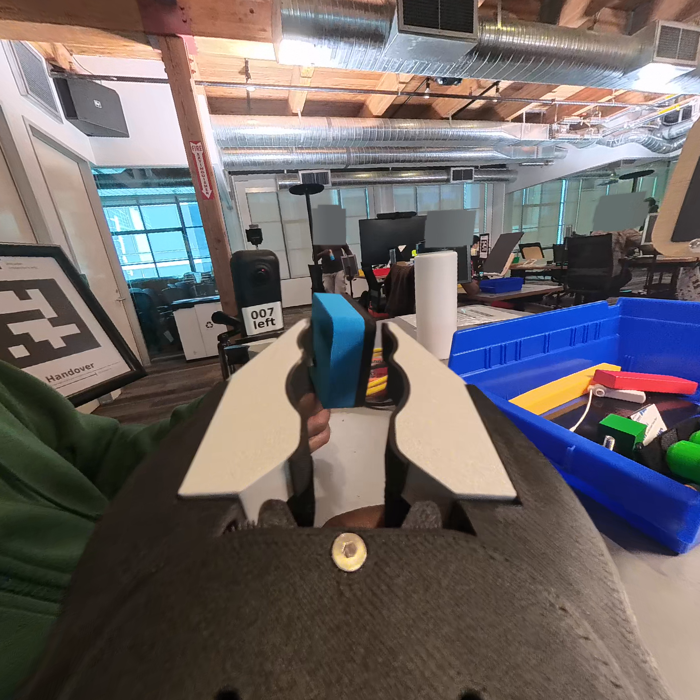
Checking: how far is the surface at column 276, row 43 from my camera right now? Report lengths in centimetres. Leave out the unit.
221.6
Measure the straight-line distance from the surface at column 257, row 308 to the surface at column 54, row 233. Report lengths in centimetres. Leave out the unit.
346.3
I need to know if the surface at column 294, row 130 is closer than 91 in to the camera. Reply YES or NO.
NO
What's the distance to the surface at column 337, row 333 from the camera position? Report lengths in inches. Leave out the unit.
5.1
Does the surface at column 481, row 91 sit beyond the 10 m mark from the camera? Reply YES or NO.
NO
